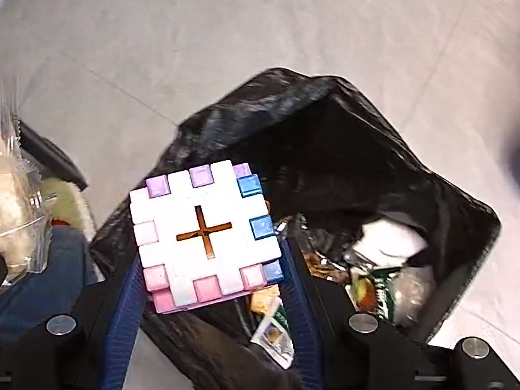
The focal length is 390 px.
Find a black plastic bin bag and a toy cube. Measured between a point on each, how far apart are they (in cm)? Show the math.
Black plastic bin bag: at (330, 160), depth ≈ 46.1 cm
Toy cube: at (207, 243), depth ≈ 10.4 cm
Offset across the image ≈ 14.6 cm
Depth offset = 46.1 - 10.4 = 35.7 cm
Distance = √(offset across the image² + depth offset²) = √(14.6² + 35.7²) = 38.6 cm
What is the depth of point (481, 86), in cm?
58.6
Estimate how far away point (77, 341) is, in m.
0.072
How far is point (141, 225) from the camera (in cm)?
10.6
